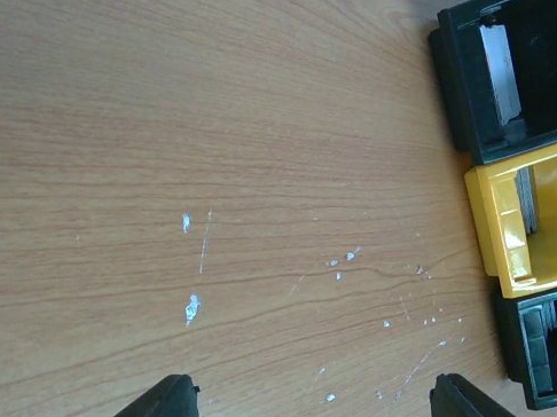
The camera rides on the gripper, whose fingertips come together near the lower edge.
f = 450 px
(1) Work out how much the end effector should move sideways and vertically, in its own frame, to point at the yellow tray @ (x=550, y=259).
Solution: Right: 9.0 in, down: 4.9 in.
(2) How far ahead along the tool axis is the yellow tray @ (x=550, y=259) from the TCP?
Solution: 12.1 in.
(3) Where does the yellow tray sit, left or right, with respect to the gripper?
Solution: Right.
